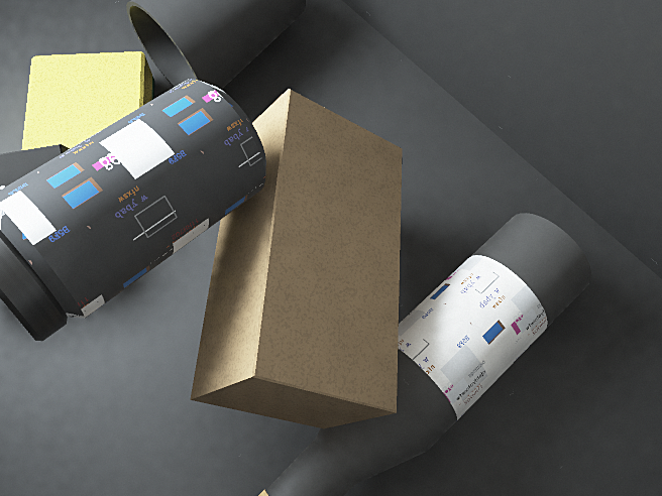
Between the jar at (114,206) and point (646,348), which is further from where the shot was taken?
1: the jar at (114,206)
2: point (646,348)
Answer: 2
What's the depth to the box at (308,276)?
1: 29.2 centimetres
2: 73.3 centimetres
3: 46.3 centimetres
Answer: 1
Give me the depth of point (395,307).
1: 31.8 centimetres
2: 47.9 centimetres
3: 72.1 centimetres
4: 21.1 centimetres
Answer: 1
Report the depth value at point (467,145).
1: 44.7 centimetres
2: 9.4 centimetres
3: 20.5 centimetres
4: 97.5 centimetres
Answer: 1
